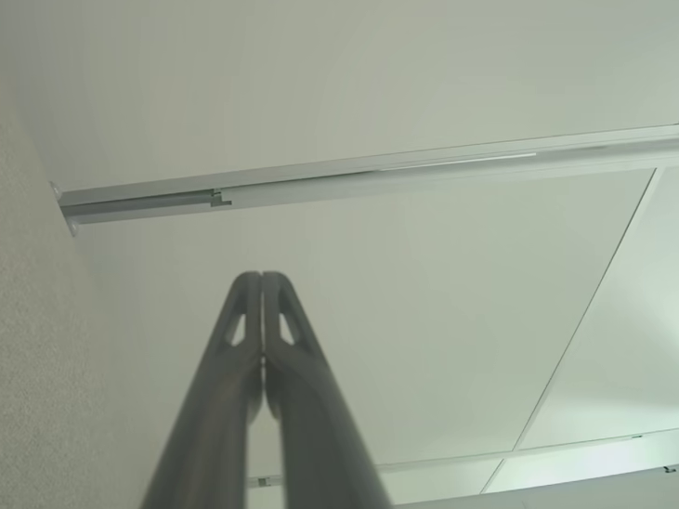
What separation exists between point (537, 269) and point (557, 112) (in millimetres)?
300

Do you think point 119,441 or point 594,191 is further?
point 594,191

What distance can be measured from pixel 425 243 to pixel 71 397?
1.942ft

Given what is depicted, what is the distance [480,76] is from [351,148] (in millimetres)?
187

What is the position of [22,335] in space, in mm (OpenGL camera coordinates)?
(-187, -50, -251)

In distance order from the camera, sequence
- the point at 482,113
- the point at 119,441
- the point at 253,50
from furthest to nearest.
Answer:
the point at 482,113, the point at 253,50, the point at 119,441

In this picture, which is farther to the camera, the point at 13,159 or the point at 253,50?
the point at 253,50

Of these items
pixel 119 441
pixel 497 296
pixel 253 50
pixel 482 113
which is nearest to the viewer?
pixel 119 441

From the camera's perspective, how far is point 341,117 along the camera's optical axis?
0.618 meters

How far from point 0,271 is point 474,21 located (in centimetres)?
56.0

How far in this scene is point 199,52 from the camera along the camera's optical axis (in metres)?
0.523

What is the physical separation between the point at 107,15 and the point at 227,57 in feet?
0.478

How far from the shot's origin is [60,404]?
0.969ft

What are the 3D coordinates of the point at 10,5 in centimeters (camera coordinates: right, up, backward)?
(-37.2, 28.5, -44.9)

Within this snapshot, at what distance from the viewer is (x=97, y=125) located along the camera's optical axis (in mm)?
561

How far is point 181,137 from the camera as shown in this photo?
591 millimetres

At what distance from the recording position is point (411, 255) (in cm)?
80.1

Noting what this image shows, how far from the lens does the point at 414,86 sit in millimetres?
605

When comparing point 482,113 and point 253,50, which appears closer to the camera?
point 253,50

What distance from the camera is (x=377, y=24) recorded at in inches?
21.38

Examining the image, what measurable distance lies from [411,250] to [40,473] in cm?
62.7

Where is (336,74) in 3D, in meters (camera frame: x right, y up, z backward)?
(-0.003, 0.228, -0.576)

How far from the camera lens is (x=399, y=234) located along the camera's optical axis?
768mm
